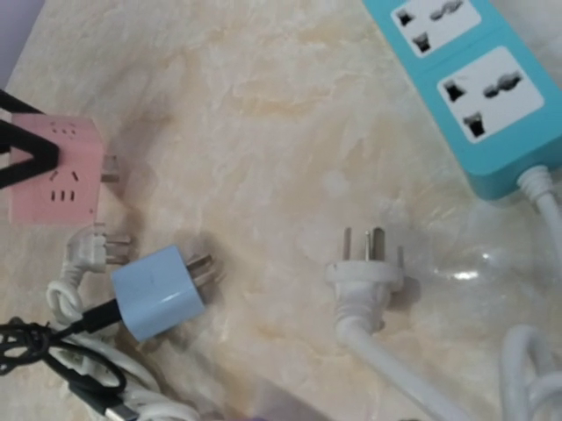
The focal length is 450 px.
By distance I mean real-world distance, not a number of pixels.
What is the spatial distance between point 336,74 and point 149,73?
181 millimetres

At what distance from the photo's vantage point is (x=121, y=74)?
0.384 metres

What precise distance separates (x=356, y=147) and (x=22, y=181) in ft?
0.662

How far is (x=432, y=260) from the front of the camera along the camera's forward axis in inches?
7.60

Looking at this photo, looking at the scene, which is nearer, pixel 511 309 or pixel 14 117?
pixel 511 309

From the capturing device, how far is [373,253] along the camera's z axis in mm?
193

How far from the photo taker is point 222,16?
0.325 meters

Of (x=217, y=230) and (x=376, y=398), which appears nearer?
(x=376, y=398)

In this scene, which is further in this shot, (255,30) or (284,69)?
(255,30)

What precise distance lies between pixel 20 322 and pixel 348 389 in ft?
0.667

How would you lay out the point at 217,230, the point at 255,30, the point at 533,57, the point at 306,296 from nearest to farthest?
the point at 533,57, the point at 306,296, the point at 217,230, the point at 255,30

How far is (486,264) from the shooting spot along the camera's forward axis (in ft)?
0.588

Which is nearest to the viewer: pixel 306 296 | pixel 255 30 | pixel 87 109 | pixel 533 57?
pixel 533 57

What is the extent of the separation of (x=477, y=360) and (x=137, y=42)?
0.370m

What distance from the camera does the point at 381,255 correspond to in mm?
193

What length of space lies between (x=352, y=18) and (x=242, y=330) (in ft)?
0.630

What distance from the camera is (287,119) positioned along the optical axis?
26.1 centimetres

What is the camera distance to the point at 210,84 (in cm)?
30.9

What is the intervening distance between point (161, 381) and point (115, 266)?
0.095 m

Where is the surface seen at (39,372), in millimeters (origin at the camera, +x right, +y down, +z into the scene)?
(-200, 136, 340)

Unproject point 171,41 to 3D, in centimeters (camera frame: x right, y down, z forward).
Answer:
(-8.7, -14.1, 35.4)

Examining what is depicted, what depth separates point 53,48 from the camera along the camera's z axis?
50.5cm

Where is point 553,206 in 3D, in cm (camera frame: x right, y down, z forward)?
(11.0, -0.2, 16.1)
